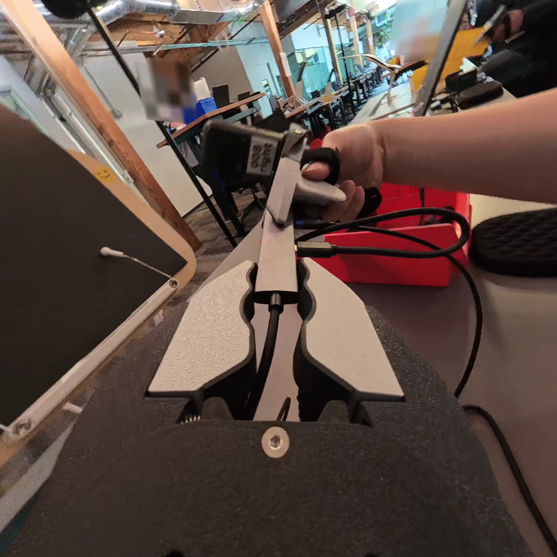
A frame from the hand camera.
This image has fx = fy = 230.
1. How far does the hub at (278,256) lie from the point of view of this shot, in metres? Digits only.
0.131
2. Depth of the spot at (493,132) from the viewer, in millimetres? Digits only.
209
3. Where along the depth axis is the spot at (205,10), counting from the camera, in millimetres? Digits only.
3774
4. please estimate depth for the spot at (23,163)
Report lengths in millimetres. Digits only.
280
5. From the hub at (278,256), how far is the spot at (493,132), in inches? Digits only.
9.4
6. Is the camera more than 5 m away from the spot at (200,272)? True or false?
false
